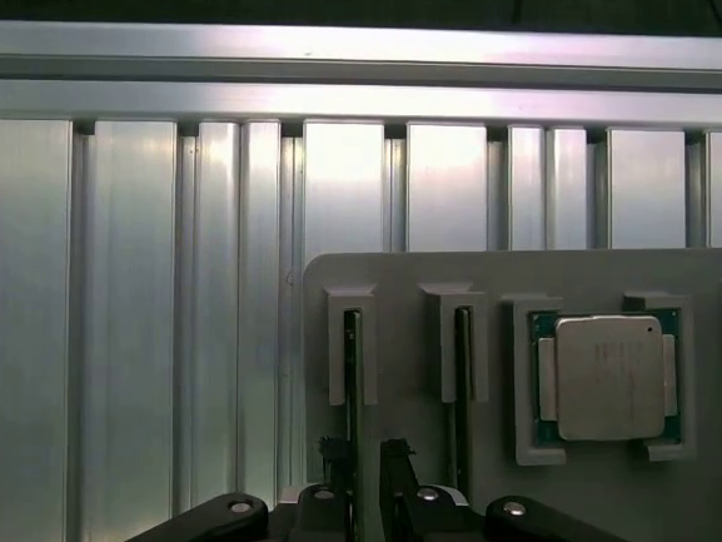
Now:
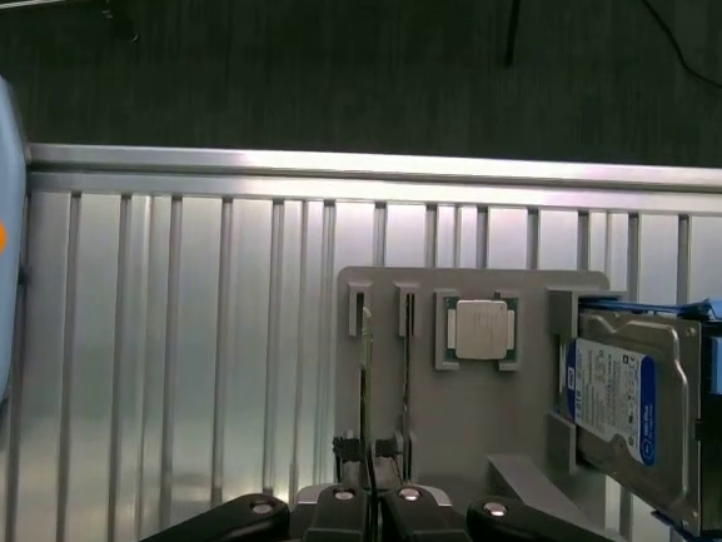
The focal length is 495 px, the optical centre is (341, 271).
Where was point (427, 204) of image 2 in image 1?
[488, 125]
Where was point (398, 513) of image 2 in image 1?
on the gripper
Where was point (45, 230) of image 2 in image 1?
out of view
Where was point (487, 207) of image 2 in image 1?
[605, 129]
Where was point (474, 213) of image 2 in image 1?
[581, 141]
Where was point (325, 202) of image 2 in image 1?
[285, 123]
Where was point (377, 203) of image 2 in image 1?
[388, 123]
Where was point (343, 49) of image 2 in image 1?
out of view
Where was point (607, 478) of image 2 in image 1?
out of view
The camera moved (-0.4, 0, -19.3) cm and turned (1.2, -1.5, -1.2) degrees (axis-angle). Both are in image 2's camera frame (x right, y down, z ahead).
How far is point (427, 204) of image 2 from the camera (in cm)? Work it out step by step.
Same point in image 1: (488, 125)
Lens distortion: small
Without the rotation = (488, 125) rotated by (-1.2, 1.5, 1.2) degrees = (504, 138)
Parallax in x = 504 - 427 = 77 px
Pixels from centre = 504 - 341 = 163 px
Depth = (focal length * move right - pixels from centre * move ahead) / parallax = (495 * (-0.4) - 163 * (-19.3)) / 77 = (-198 - (-3145.9)) / 77 = 2947.9 / 77 = 38.3 cm
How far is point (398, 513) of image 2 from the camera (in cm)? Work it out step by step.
Same point in image 1: it moves with the camera, so can't triangulate
Estimated depth: about 9.9 cm
